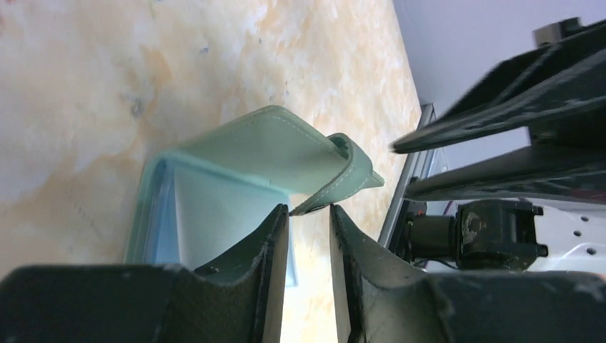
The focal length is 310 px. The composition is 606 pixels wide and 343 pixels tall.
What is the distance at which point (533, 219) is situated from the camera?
13.35 inches

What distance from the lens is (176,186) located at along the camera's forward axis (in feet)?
0.513

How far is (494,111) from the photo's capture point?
0.360 ft

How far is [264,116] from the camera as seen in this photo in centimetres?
11.6

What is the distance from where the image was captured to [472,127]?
0.367 feet

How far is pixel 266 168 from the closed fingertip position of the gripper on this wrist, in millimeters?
38

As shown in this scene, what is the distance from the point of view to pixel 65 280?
32mm

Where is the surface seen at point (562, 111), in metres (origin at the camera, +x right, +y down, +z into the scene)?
(0.084, -0.020, 0.101)

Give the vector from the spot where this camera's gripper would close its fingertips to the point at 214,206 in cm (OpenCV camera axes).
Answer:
(-5.2, 0.0, 2.4)

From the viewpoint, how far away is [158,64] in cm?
15.8

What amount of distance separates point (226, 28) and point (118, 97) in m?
0.088

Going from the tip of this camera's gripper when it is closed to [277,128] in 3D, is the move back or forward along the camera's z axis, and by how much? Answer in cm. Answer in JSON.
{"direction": "back", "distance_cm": 2.4}

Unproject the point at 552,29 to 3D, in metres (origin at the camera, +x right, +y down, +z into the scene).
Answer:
(0.113, -0.065, 0.140)

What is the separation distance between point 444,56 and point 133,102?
22.32 inches

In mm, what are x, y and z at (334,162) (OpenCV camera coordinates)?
(13, -4, 153)

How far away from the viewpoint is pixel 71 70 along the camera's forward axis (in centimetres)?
12.7

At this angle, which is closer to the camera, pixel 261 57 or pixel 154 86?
pixel 154 86

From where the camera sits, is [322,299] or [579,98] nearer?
[579,98]

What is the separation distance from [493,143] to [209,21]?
0.641m

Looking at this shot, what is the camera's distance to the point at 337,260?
10.9 centimetres

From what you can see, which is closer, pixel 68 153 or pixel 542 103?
pixel 542 103

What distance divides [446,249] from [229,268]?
373 mm

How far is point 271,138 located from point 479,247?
0.310 metres

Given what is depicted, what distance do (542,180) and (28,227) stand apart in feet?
0.610

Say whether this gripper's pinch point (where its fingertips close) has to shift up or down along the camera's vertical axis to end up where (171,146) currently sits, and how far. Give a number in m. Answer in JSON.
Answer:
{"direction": "up", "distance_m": 0.033}

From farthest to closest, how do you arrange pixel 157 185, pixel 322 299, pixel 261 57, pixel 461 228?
pixel 461 228 → pixel 322 299 → pixel 261 57 → pixel 157 185

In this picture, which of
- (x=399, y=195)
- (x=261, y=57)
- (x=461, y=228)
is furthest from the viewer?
(x=399, y=195)
